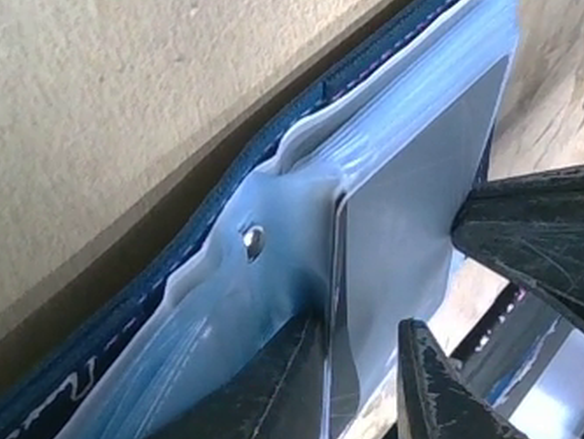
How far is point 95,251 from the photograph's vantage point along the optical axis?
0.349ft

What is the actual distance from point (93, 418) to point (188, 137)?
1.58 inches

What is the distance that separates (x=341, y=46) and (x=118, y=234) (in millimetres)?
47

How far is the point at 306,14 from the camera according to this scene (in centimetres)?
11.4

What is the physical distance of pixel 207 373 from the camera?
0.124 meters

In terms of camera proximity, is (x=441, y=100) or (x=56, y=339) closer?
(x=56, y=339)

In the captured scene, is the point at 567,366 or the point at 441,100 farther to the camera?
the point at 567,366

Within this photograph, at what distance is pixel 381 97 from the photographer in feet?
0.406

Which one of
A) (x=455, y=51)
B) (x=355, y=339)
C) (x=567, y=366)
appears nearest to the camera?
(x=455, y=51)

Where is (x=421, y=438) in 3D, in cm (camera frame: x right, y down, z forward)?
(1.5, 2.5, 8.6)

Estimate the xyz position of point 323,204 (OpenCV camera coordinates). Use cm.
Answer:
(0.5, -0.2, 12.2)

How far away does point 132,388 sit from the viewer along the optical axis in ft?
0.361

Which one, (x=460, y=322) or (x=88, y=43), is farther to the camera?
(x=460, y=322)

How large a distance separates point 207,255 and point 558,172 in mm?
93

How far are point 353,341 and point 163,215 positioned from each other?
0.193 feet

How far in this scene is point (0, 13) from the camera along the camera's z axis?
8.0 cm

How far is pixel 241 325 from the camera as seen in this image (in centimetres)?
12.7

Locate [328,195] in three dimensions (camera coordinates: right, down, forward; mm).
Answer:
(6, -4, 121)

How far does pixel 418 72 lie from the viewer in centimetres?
12.7

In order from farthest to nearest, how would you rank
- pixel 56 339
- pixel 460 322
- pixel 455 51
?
pixel 460 322 > pixel 455 51 > pixel 56 339

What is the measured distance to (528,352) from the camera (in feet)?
1.111

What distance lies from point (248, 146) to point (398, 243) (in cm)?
4.9

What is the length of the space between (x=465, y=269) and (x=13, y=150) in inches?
6.70
